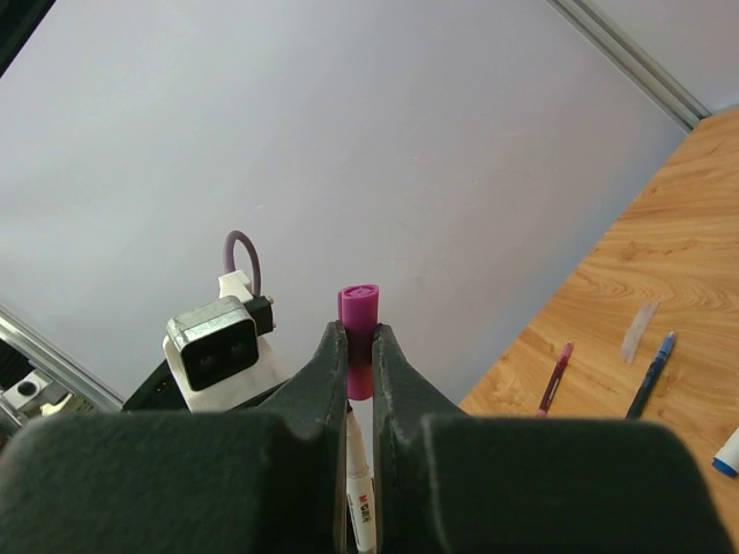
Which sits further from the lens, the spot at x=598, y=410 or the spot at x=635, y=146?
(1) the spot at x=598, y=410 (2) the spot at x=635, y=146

2

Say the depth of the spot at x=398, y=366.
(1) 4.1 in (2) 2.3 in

1

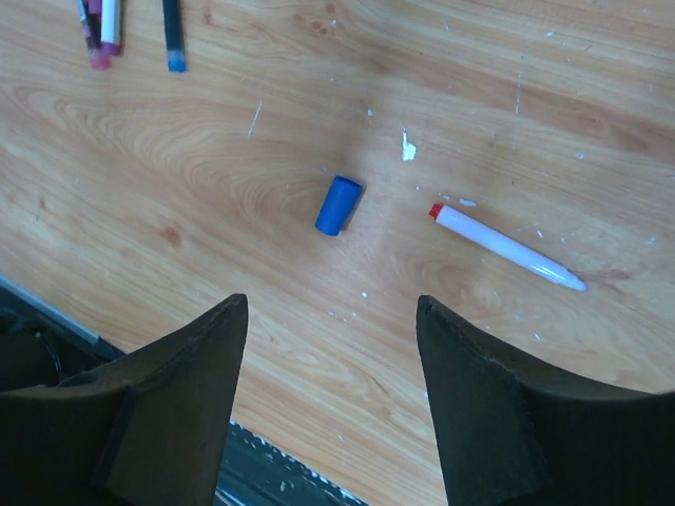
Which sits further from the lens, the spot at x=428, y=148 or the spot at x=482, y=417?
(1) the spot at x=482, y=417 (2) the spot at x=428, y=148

2

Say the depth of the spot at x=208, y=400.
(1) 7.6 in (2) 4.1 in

2

